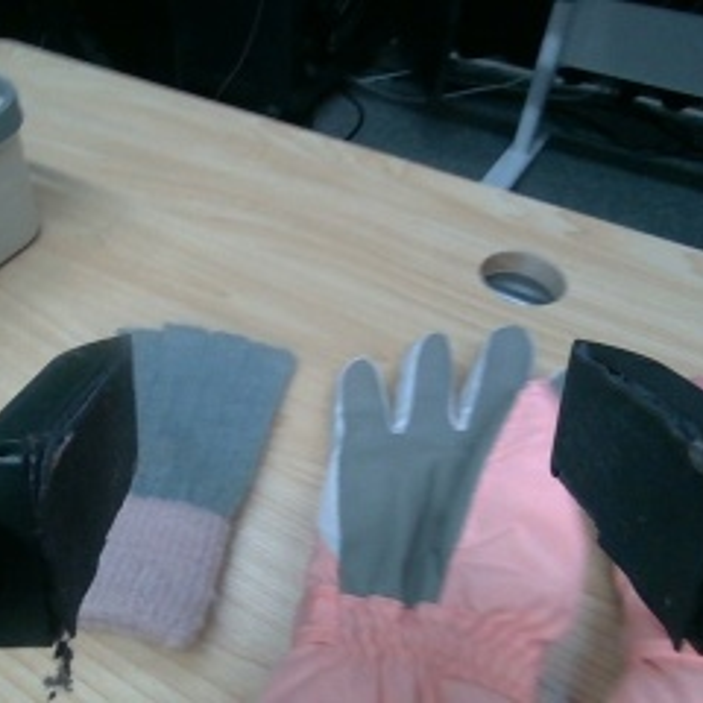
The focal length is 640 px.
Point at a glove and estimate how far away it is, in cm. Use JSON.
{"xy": [437, 607], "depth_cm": 20.4}
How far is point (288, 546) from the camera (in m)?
0.260
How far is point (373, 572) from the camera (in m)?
0.216
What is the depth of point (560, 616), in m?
0.199
